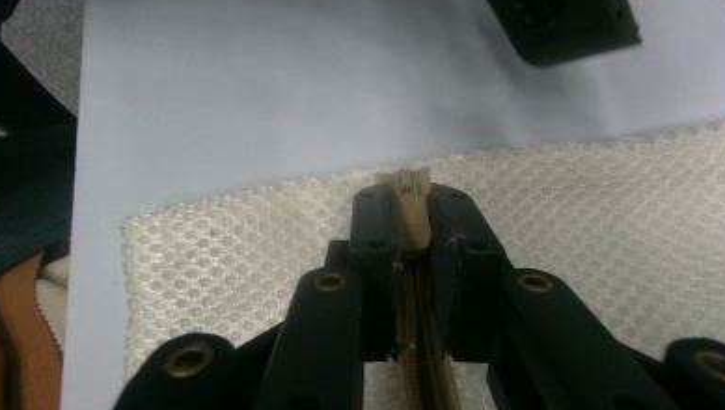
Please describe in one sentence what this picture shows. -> A black gripper holds the end of a tan zipper above a pale, textured mesh fabric spread on a white surface.
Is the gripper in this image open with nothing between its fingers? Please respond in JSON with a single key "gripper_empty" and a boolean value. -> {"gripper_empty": false}
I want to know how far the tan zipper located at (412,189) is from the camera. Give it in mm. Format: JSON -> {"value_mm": 98}
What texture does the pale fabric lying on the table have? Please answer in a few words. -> A honeycomb-like mesh texture
